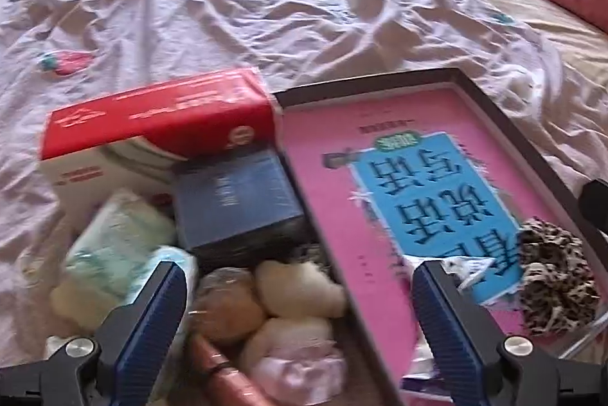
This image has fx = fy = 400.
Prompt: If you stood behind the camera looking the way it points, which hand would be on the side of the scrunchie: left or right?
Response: right

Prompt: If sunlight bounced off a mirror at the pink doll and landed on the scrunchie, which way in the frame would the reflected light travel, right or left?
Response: right

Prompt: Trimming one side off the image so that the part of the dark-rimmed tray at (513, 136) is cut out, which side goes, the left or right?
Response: right

